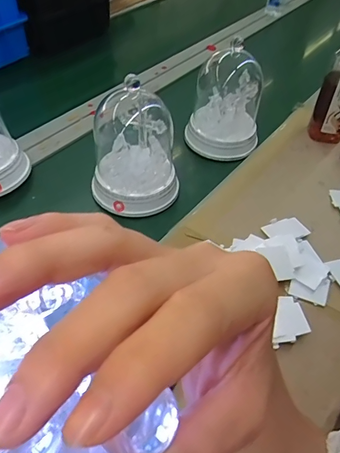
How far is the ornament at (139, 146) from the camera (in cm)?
62.3
